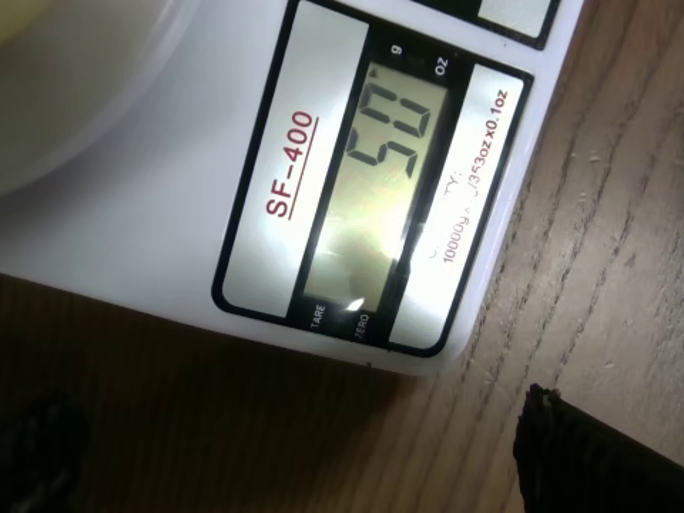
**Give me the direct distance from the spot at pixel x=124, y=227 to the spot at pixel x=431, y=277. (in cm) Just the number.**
6.8

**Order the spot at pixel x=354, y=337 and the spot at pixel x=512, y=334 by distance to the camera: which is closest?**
spot at pixel x=354, y=337

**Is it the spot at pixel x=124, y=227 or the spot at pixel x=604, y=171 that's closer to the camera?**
spot at pixel x=124, y=227

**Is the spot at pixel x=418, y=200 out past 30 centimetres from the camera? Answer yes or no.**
No.

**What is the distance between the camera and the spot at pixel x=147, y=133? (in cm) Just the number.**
9.1

